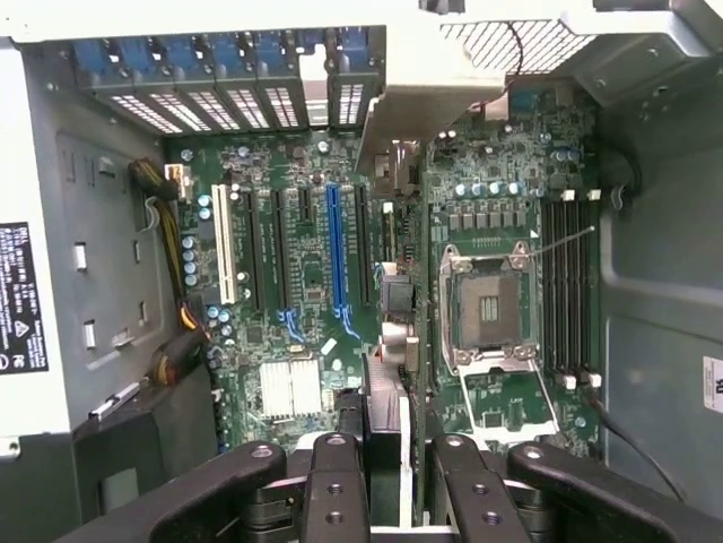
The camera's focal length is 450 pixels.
1. Depth-wise, the motherboard at pixel column 306, row 238 or point column 36, row 391: which comes first?
Point column 36, row 391
2. depth from camera for the CPU socket
0.346 metres
3. I want the depth gap: how far behind point column 401, row 45 is point column 34, row 230?
0.101 metres
